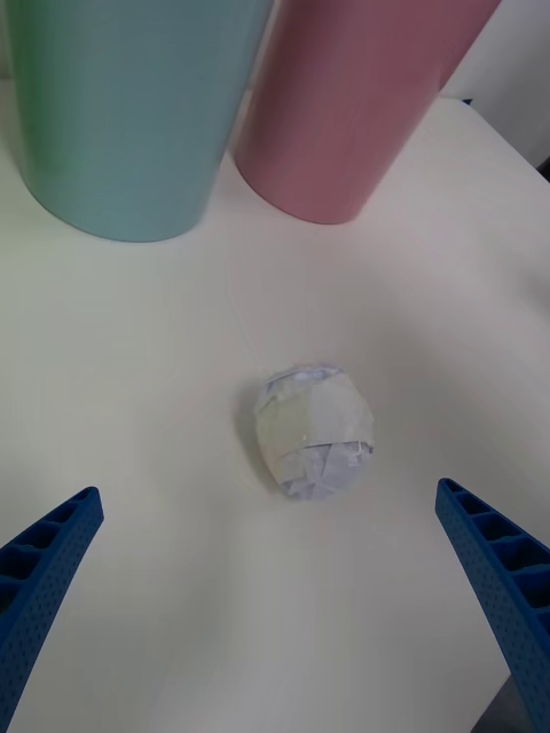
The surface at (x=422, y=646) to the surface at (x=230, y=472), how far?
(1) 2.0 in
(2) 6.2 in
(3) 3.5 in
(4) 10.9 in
2
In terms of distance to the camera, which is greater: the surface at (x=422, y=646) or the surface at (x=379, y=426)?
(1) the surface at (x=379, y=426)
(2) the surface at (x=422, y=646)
1
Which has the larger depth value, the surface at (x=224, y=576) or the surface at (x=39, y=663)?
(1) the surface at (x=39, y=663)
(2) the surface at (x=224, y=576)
2
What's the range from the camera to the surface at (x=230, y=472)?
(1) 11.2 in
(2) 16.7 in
1
